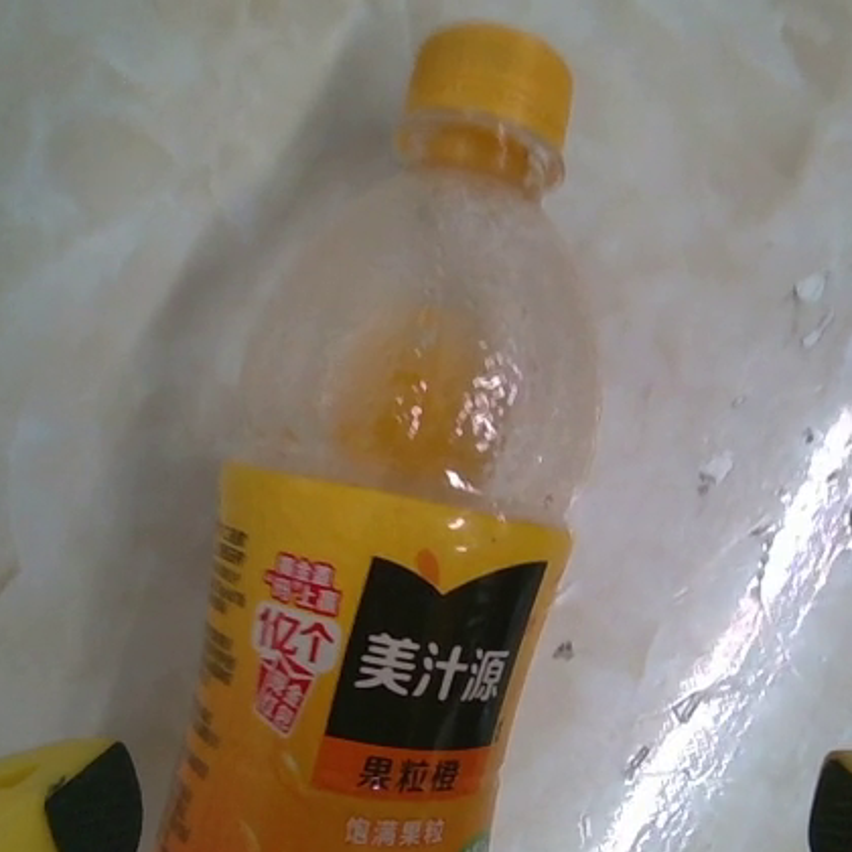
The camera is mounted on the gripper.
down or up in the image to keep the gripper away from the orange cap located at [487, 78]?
down

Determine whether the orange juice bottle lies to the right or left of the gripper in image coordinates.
left

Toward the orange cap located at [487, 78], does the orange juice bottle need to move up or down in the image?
up

